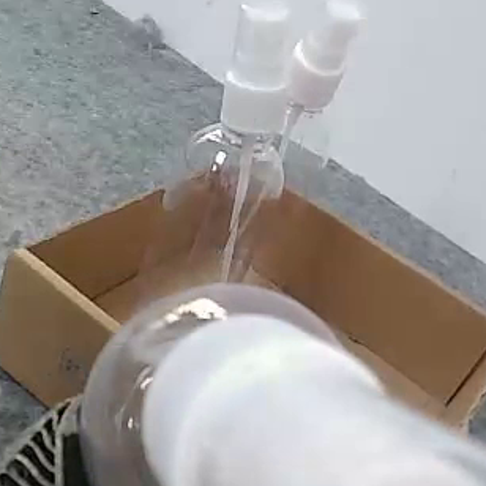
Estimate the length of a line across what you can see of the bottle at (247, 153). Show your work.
True span: about 3.6 cm
Opposite edges: (196, 132), (282, 168)
Span in pixels = sqrt((282 - 196)^2 + (168 - 132)^2) = 93 px
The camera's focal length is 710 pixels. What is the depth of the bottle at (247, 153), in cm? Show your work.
Distance = focal length * true span / span in pixels = 710 * 3.6 / 93 = 27.5 cm
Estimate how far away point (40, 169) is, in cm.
38.4
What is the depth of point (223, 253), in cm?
29.3
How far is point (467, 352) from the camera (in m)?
0.331
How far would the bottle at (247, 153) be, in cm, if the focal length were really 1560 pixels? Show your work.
Distance = focal length * true span / span in pixels = 1560 * 3.6 / 93 = 60.4 cm
